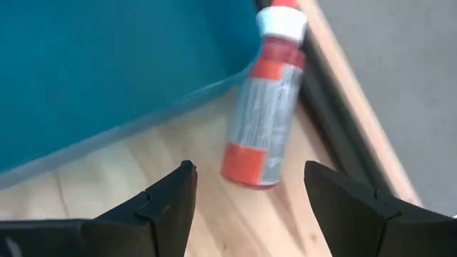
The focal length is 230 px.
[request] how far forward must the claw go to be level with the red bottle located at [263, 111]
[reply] 2.5 cm
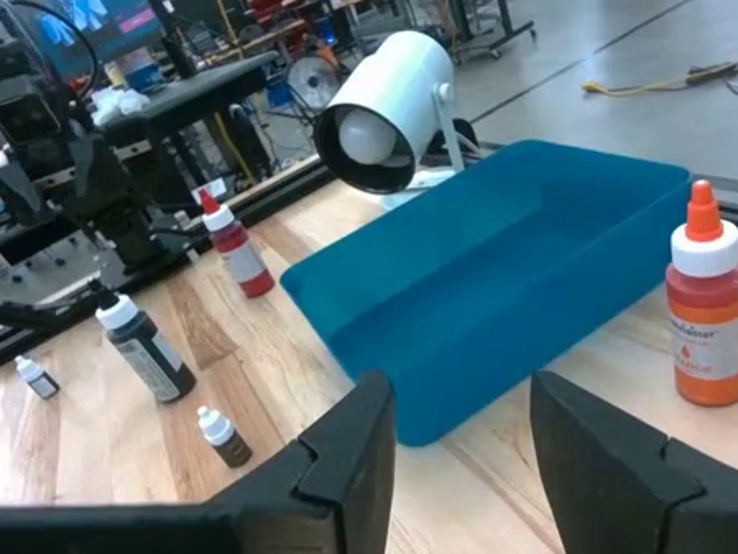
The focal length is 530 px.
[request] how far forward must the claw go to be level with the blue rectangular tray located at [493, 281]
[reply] 31.6 cm
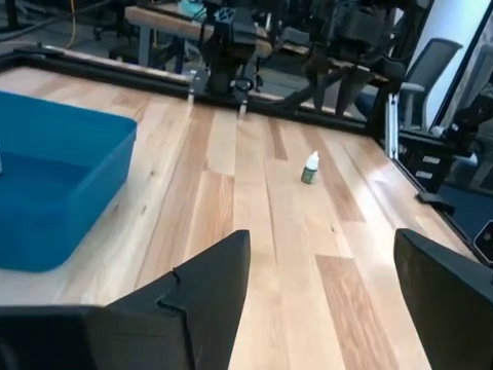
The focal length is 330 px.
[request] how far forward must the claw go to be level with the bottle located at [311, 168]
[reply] 37.4 cm
